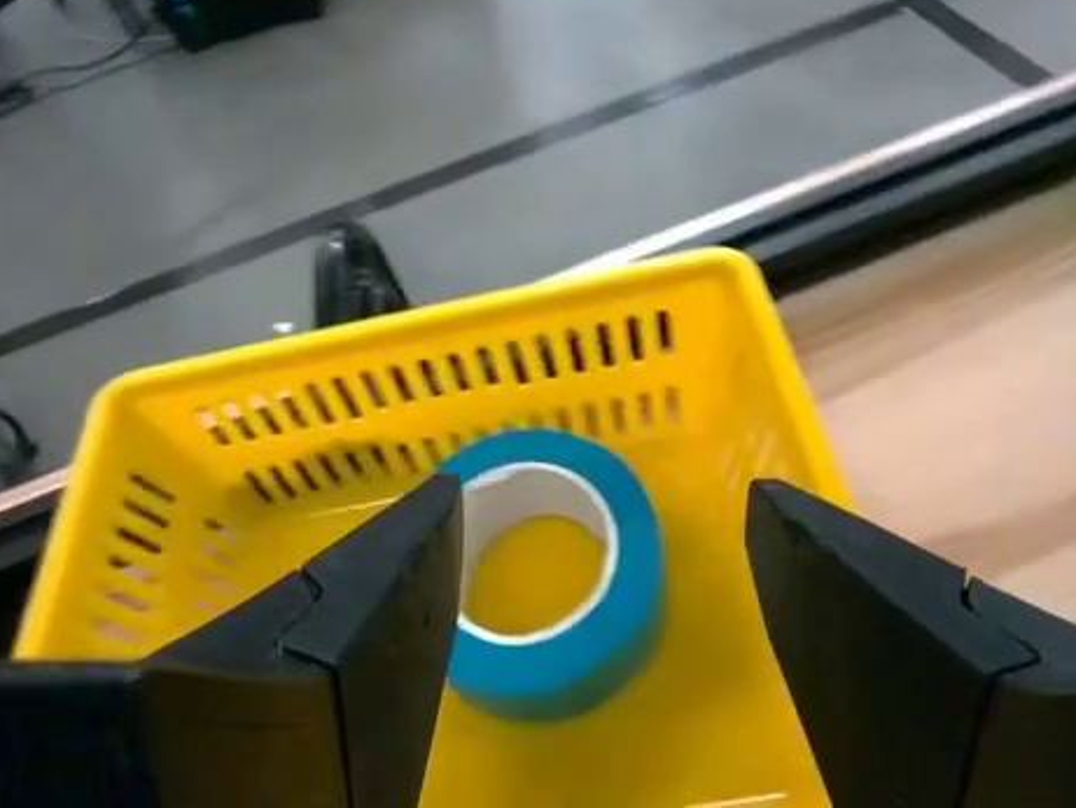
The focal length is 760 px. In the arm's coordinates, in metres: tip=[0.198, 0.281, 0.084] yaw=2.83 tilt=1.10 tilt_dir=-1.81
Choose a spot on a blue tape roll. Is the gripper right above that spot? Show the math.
Blue tape roll: pixel (559, 549)
Where the gripper would land: (640, 722)
Error right in the picture ~ -0.017 m
Error up in the picture ~ 0.041 m
Picture right, in the arm's axes = (cos(yaw), sin(yaw)) = (cos(2.83), sin(2.83)) = (-0.952, 0.307)
Picture up, in the arm's axes = (-sin(yaw), cos(yaw)) = (-0.307, -0.952)
Move = error right * picture right + error up * picture up = -0.017 * (-0.952, 0.307) + 0.041 * (-0.307, -0.952) = (0.004, -0.044) m
Goal = tip + move = (0.198, 0.281) + (0.004, -0.044) = (0.202, 0.237) m
Length of the move = sqrt(0.004**2 + (-0.044)**2) = 0.044 m
Lined up (within 0.02 m)? 0.044 >= 0.02, so no
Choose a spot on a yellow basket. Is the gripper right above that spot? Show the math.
Yellow basket: pixel (187, 456)
Where the gripper would land: (640, 722)
Error right in the picture ~ -0.111 m
Error up in the picture ~ 0.061 m
Picture right, in the arm's axes = (cos(yaw), sin(yaw)) = (cos(2.83), sin(2.83)) = (-0.952, 0.307)
Picture up, in the arm's axes = (-sin(yaw), cos(yaw)) = (-0.307, -0.952)
Move = error right * picture right + error up * picture up = -0.111 * (-0.952, 0.307) + 0.061 * (-0.307, -0.952) = (0.087, -0.092) m
Goal = tip + move = (0.198, 0.281) + (0.087, -0.092) = (0.285, 0.189) m
Length of the move = sqrt(0.087**2 + (-0.092)**2) = 0.127 m
Lined up (within 0.02 m)? 0.127 >= 0.02, so no
